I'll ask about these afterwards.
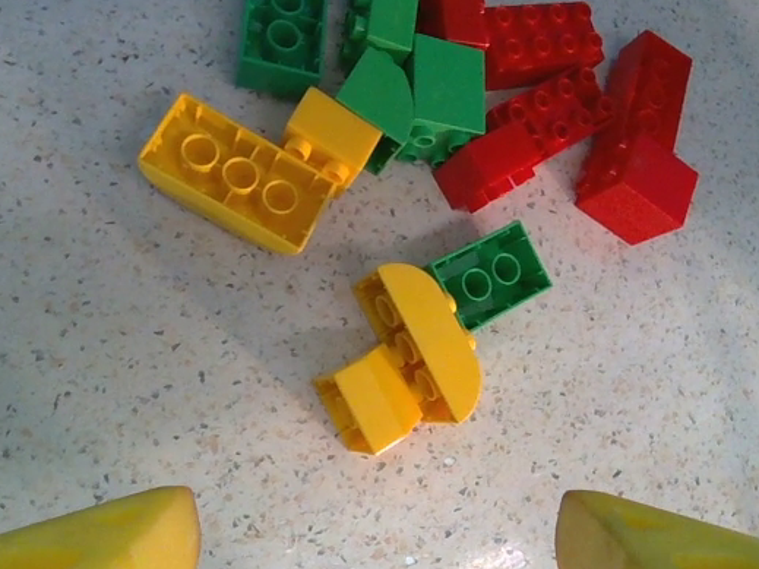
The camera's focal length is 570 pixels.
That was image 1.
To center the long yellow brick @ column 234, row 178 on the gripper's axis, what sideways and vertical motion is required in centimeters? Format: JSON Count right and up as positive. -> {"right_cm": -5.2, "up_cm": 2.2}
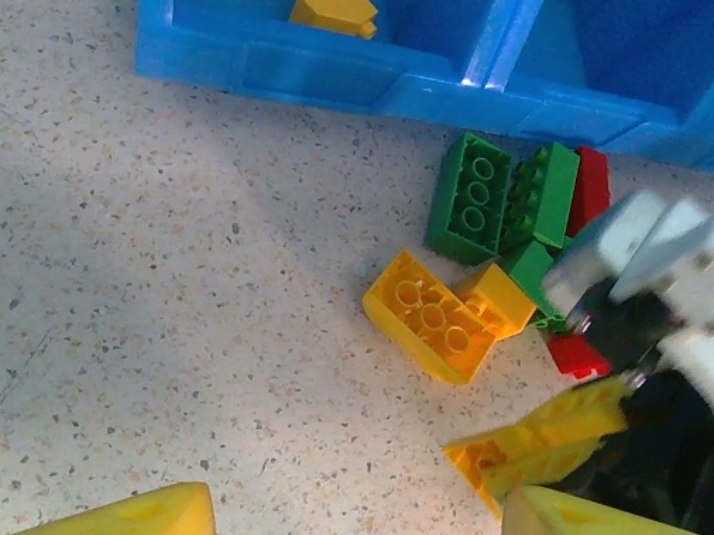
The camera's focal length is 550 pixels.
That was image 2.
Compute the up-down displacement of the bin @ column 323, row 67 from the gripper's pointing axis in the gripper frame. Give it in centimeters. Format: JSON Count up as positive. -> {"up_cm": 6.0}
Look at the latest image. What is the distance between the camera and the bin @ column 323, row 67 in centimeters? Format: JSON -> {"value_cm": 23.5}
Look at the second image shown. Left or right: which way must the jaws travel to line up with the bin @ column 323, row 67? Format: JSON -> {"value": "left"}
